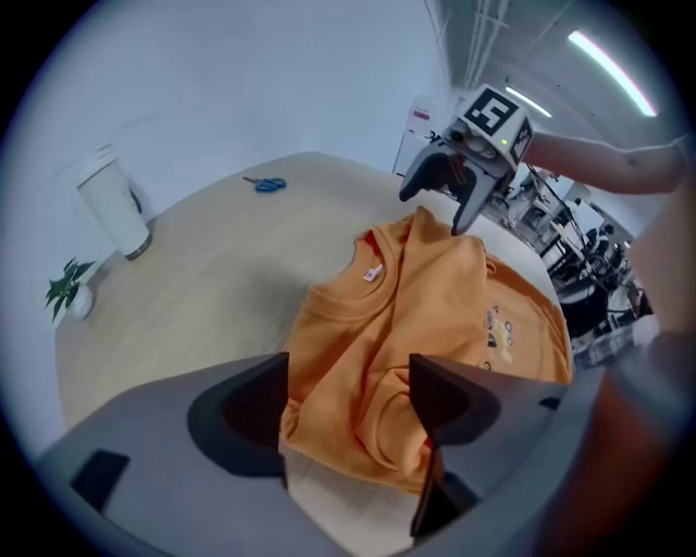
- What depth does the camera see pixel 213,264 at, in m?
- 0.19 m
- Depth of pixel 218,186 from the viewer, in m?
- 0.32 m
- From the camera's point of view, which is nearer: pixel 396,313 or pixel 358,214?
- pixel 396,313
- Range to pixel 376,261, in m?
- 0.22 m
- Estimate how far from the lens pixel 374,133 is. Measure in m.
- 0.94 m
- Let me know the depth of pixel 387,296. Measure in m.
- 0.19 m
